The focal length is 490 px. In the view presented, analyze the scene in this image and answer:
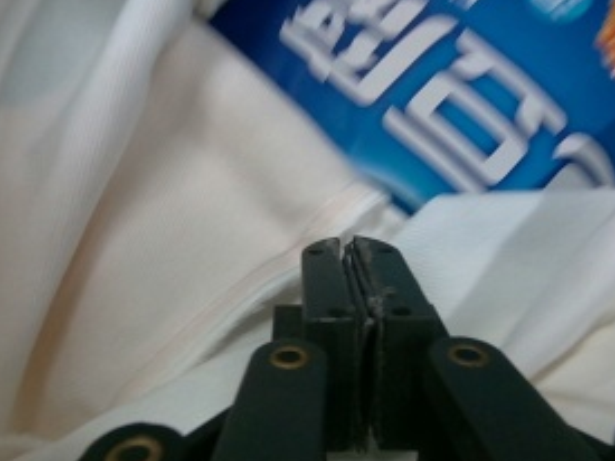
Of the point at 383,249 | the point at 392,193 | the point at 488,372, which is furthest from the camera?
the point at 392,193

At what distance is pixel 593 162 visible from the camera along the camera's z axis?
0.132 m

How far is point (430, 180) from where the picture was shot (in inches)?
5.12

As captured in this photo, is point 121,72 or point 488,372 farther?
point 121,72

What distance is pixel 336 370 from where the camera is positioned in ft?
0.245

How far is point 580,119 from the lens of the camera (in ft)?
0.447

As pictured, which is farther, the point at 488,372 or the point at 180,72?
the point at 180,72

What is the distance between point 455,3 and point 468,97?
0.030m

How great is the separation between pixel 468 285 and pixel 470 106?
0.060m

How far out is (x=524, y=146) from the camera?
0.135 meters

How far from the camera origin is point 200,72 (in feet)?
0.470

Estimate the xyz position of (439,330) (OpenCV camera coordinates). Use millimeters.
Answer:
(21, 16, 75)

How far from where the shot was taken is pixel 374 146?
13.7cm

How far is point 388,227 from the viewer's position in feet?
0.407

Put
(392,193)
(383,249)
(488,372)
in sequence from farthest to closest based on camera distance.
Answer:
(392,193)
(383,249)
(488,372)

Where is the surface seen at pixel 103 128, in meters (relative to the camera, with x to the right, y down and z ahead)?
(-0.048, -0.024, 0.114)

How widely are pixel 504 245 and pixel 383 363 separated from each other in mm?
47

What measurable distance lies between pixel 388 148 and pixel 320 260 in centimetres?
5.5

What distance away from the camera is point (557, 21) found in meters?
0.140

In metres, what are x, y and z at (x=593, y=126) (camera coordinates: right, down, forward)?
(0.080, -0.029, 0.136)

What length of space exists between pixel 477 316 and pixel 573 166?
0.059 metres

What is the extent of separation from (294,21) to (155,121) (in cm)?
5.3
